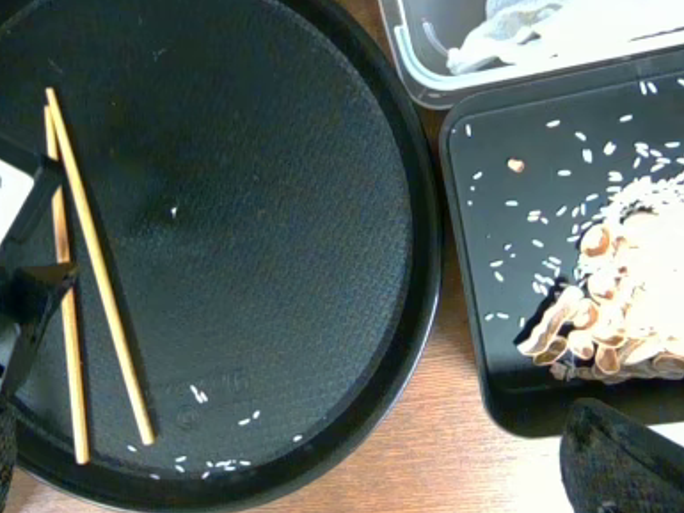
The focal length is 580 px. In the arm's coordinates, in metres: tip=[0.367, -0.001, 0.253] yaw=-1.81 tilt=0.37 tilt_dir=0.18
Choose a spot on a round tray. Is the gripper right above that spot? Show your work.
Round tray: pixel (247, 135)
Where the gripper would land: (354, 233)
Error right in the picture ≈ -0.065 m
Error up in the picture ≈ 0.058 m
Picture right, in the arm's axes = (cos(yaw), sin(yaw)) = (cos(-1.81), sin(-1.81)) = (-0.237, -0.972)
Picture up, in the arm's axes = (-sin(yaw), cos(yaw)) = (0.972, -0.237)
Move = error right × picture right + error up × picture up = -0.065 × (-0.237, -0.972) + 0.058 × (0.972, -0.237) = (0.072, 0.049) m
New position = tip + move = (0.367, -0.001) + (0.072, 0.049) = (0.439, 0.048) m
Distance to move = √(0.072² + 0.049²) = 0.087 m
Lined up (within 0.02 m)? 0.087 ≥ 0.02, so no
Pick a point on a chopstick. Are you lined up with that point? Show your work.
Chopstick: pixel (50, 93)
Where the gripper would land: (354, 233)
Error right in the picture ≈ -0.195 m
Error up in the picture ≈ 0.086 m
Picture right, in the arm's axes = (cos(yaw), sin(yaw)) = (cos(-1.81), sin(-1.81)) = (-0.237, -0.972)
Picture up, in the arm's axes = (-sin(yaw), cos(yaw)) = (0.972, -0.237)
Move = error right × picture right + error up × picture up = -0.195 × (-0.237, -0.972) + 0.086 × (0.972, -0.237) = (0.130, 0.169) m
New position = tip + move = (0.367, -0.001) + (0.130, 0.169) = (0.497, 0.168) m
Distance to move = √(0.130² + 0.169²) = 0.213 m
Lined up (within 0.02 m)? 0.213 ≥ 0.02, so no
